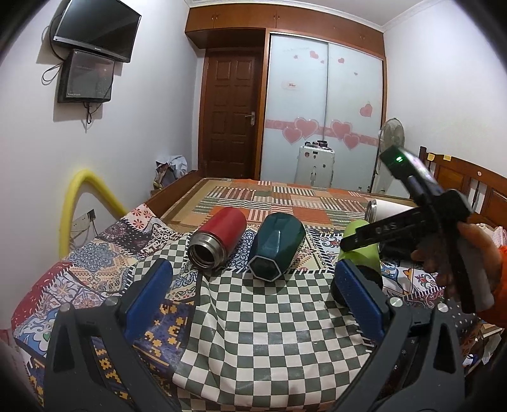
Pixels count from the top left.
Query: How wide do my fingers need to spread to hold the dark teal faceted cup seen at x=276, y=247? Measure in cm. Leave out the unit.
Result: 5.7
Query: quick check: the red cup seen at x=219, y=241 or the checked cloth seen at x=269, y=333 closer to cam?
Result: checked cloth
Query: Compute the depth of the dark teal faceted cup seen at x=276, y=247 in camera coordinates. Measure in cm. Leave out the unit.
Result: 23.2
